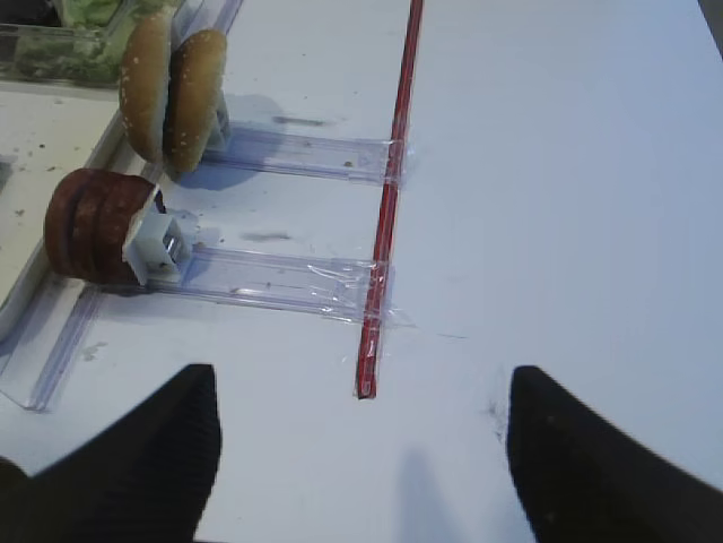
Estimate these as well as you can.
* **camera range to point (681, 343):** 31.6 cm.
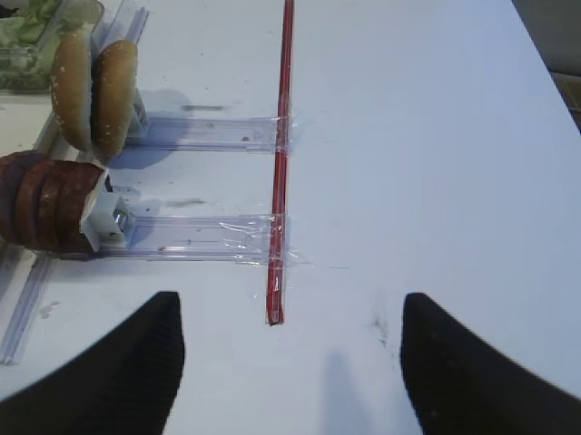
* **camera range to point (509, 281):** 31.3 cm.
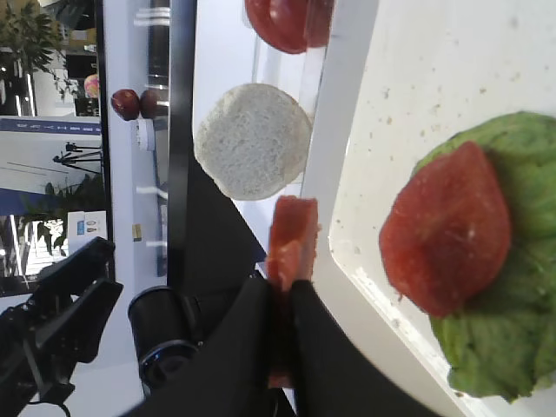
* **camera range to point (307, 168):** 29.0 cm.
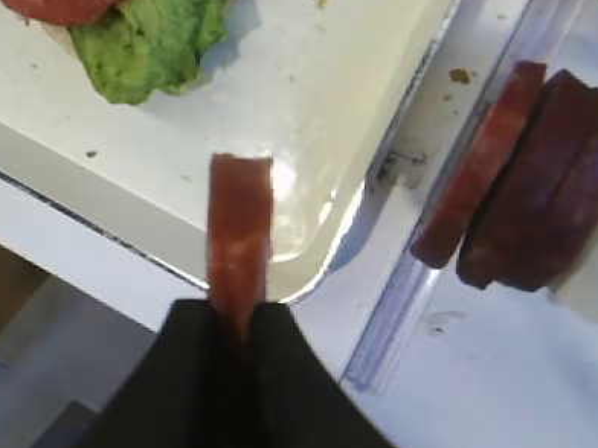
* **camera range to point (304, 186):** 26.9 cm.
